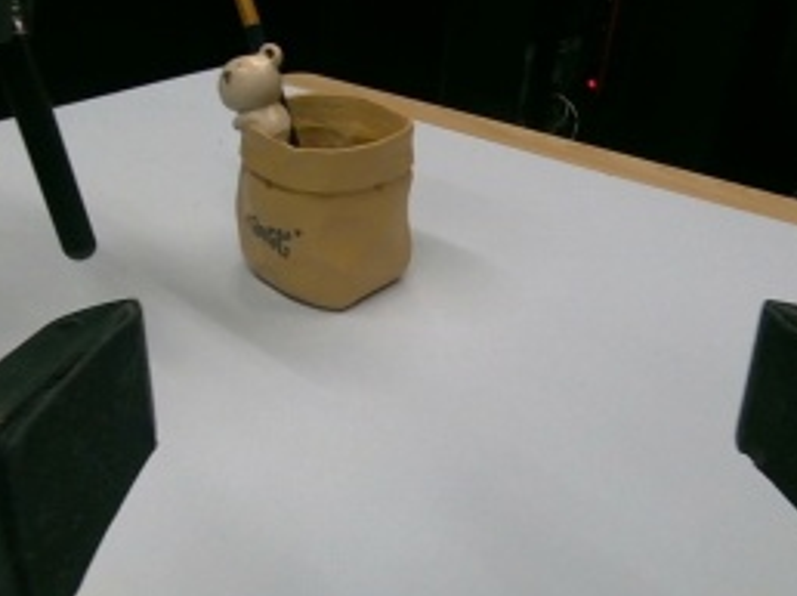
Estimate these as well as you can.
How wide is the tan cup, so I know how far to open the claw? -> About 7.7 cm.
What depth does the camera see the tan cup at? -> About 27.2 cm.
